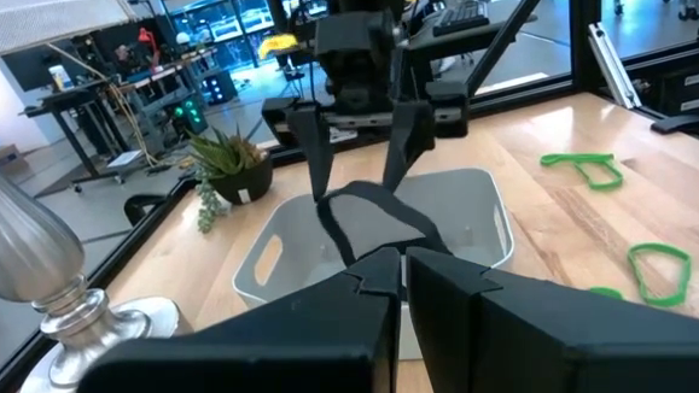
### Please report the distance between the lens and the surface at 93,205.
349.1 centimetres

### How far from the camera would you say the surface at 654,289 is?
27.2 centimetres

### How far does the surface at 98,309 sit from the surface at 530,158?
48.4 centimetres

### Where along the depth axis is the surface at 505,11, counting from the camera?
112.5 centimetres

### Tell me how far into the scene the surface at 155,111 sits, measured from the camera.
396.0 centimetres

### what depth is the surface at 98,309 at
31.4 centimetres

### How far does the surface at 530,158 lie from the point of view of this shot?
48.9 centimetres

